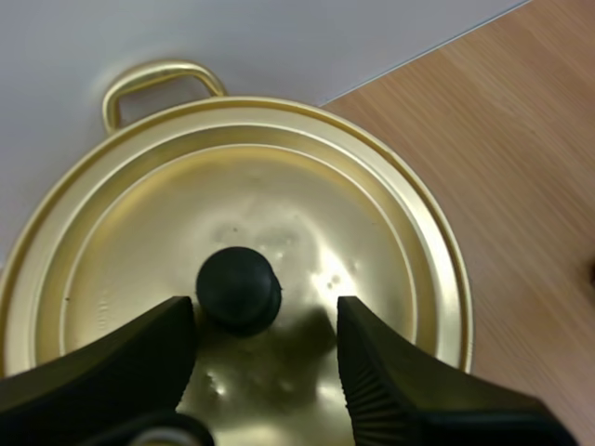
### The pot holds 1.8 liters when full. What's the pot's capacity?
1.8 liters

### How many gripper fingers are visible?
Two

### From where this photo was taken, how far away is the spot at pixel 316,210? [mm] Return JSON.
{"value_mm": 138}

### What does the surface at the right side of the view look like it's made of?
It looks like wood or a wood-grain laminate.

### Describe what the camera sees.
A gold-colored metal pot with a lid and black knob is seen from above, between two dark gripper fingers, on a surface that is part pale grey and part wood-look.

### Which has more distance from the camera: the spot at pixel 72,183 or the knob at pixel 239,287? Return JSON.
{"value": "spot at pixel 72,183"}

